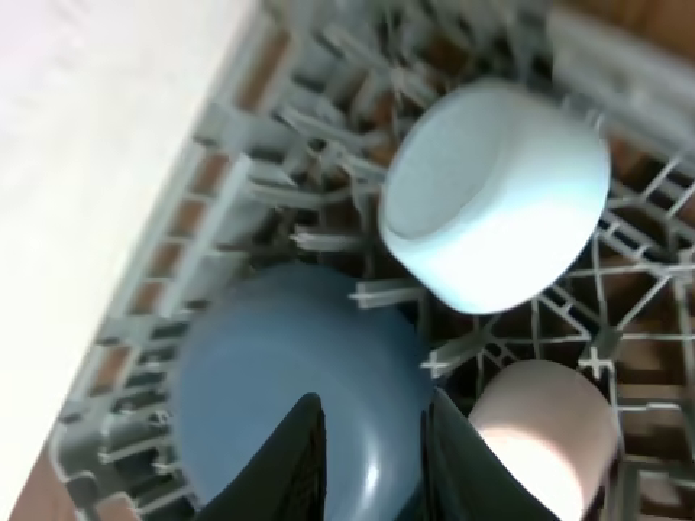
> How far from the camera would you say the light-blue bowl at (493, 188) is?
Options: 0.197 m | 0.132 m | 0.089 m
0.197 m
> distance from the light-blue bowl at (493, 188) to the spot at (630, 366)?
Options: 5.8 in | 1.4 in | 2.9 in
5.8 in
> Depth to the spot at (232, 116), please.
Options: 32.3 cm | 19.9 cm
32.3 cm
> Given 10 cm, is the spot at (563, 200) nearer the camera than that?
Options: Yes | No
No
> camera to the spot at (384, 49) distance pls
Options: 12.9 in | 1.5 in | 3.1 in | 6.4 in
12.9 in
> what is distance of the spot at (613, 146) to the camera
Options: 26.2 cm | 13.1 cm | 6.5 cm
26.2 cm
